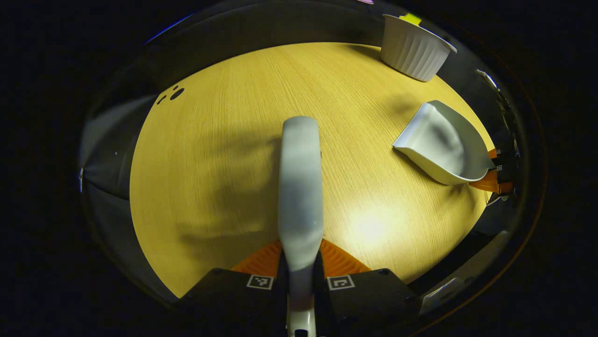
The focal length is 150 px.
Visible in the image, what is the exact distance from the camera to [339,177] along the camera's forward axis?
0.176 meters

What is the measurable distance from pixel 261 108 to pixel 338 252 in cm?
22.0

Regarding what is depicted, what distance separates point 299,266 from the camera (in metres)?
0.080

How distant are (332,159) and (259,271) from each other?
0.510 feet

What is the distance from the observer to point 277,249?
0.100 m

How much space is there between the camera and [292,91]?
0.682ft

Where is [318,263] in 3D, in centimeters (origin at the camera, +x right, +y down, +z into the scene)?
(1.4, 7.1, 8.2)

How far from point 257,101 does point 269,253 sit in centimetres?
22.4

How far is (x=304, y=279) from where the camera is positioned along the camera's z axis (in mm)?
77

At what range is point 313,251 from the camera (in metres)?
0.081

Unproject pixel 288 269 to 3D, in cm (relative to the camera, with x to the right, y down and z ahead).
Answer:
(-0.6, 7.6, 8.0)

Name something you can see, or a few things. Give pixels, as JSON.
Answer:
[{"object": "broom", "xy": [300, 187]}, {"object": "round table", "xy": [224, 154]}]

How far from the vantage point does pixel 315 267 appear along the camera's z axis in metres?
0.081

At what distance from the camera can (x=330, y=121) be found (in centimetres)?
19.3

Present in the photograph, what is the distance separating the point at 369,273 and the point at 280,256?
6.2 cm
